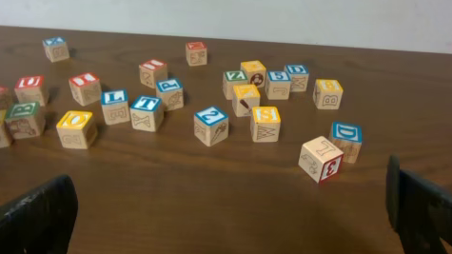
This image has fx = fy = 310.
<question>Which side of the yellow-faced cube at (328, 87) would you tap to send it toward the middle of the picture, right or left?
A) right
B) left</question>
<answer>A</answer>
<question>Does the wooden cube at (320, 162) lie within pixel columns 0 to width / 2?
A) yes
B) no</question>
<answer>B</answer>
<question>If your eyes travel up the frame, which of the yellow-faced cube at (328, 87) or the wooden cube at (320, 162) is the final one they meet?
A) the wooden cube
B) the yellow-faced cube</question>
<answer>B</answer>
